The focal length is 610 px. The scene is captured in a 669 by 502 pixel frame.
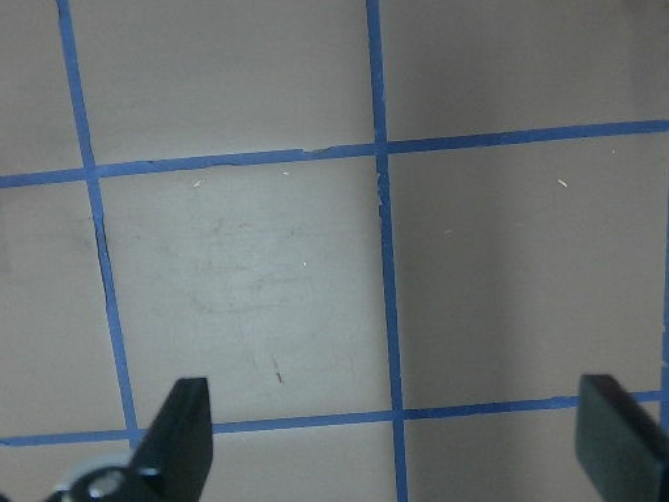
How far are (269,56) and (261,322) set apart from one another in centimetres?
22.1

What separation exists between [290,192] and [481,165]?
0.158m

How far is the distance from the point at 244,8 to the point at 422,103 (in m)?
0.157

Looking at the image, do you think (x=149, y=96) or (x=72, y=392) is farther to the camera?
(x=72, y=392)

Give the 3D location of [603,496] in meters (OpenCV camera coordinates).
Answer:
(0.057, 0.052, 0.130)

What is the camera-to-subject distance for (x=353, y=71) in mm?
481

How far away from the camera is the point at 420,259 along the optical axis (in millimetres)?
516

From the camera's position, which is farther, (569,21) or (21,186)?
(21,186)

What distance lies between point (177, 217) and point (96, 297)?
0.102 m

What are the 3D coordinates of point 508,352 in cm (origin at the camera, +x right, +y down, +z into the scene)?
(15.3, 8.9, 53.5)

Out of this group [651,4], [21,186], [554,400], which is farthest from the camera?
[554,400]

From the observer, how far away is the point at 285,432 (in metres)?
0.558

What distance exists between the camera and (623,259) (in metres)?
0.513

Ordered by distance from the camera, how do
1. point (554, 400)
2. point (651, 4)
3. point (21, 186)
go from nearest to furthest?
point (651, 4) < point (21, 186) < point (554, 400)

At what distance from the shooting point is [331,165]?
19.65 inches

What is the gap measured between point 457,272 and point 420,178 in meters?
0.087

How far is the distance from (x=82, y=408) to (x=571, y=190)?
466 millimetres

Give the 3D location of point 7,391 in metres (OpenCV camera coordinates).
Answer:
(-0.292, 0.125, 0.553)

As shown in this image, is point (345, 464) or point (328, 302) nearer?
point (328, 302)

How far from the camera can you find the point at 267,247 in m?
0.517

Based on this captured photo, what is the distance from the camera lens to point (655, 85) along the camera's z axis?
0.479 m

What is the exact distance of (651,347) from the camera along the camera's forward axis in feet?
1.745

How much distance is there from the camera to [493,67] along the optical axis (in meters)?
0.478
